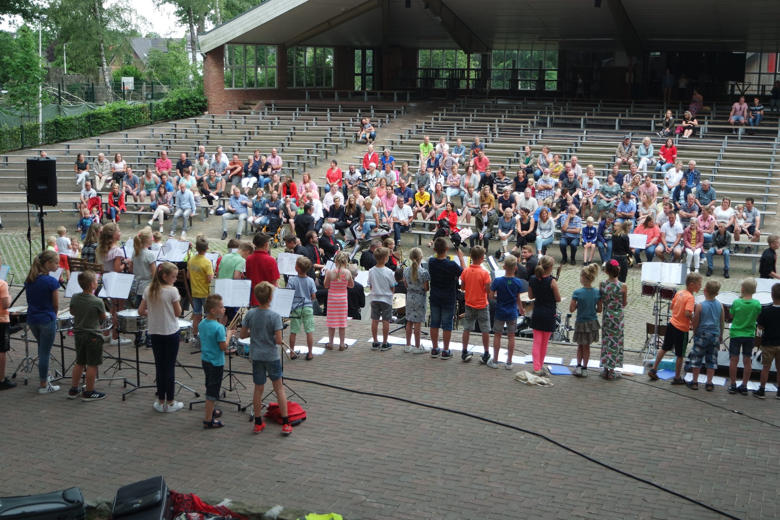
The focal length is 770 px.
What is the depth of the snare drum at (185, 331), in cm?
1160.9
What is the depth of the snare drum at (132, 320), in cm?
946.1
